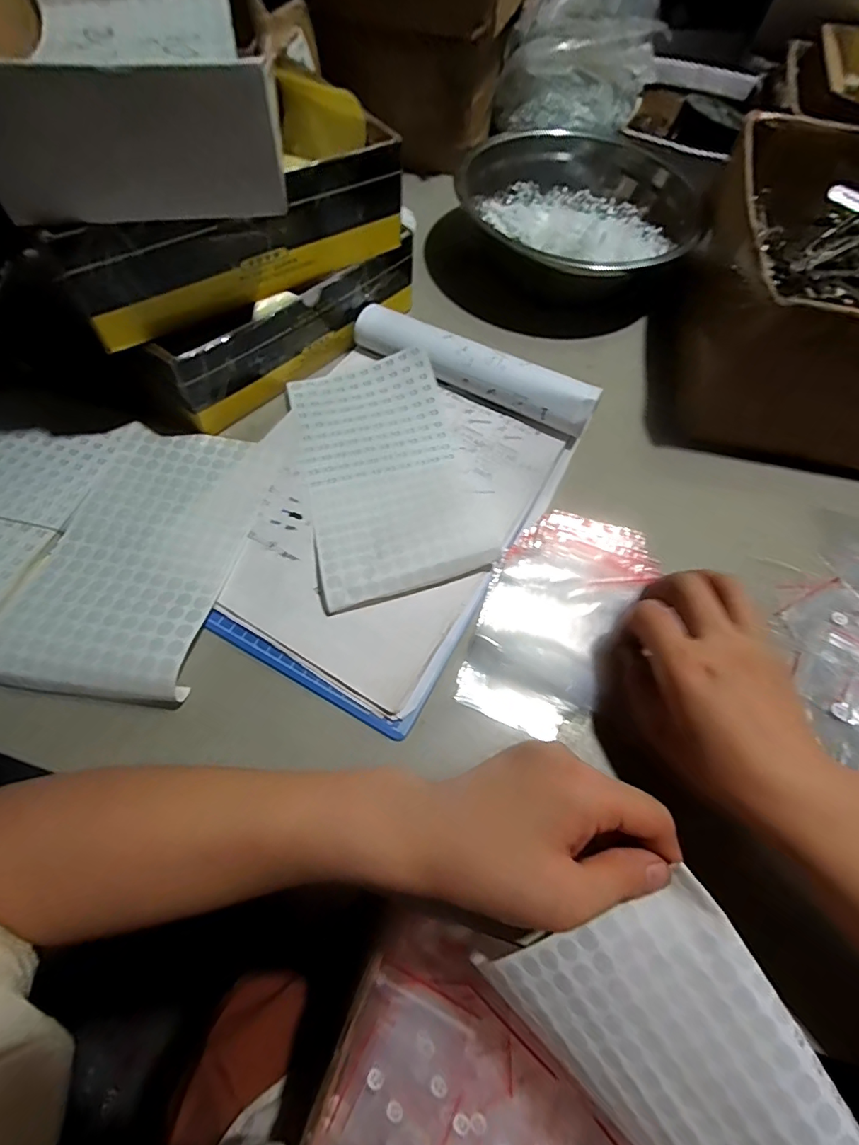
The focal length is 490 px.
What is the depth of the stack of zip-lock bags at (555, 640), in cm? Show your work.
Endpoints: (604, 522), (508, 727)
True size ≈ 15.8 cm
Size in the image = √((604 − 508)² + (727 − 522)²) = 226 px
Distance = focal length × true size ÷ size in the image = 490 × 15.8 ÷ 226 = 34.3 cm
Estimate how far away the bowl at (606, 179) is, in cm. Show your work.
Endpoints: (458, 201), (700, 203)
True size ≈ 25.4 cm
Size in the image = √((700 − 458)² + (203 − 201)²) = 242 px
Distance = focal length × true size ÷ size in the image = 490 × 25.4 ÷ 242 = 51.4 cm
